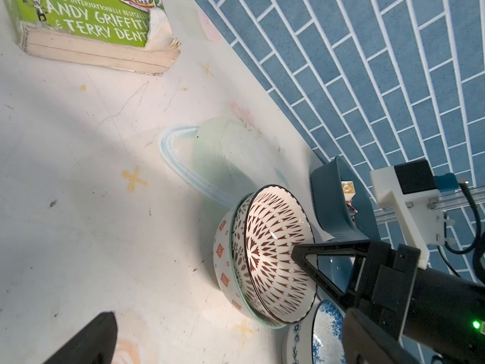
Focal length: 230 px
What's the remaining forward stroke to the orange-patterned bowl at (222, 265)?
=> About 84 millimetres, forward only.
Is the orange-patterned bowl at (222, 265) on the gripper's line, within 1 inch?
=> nope
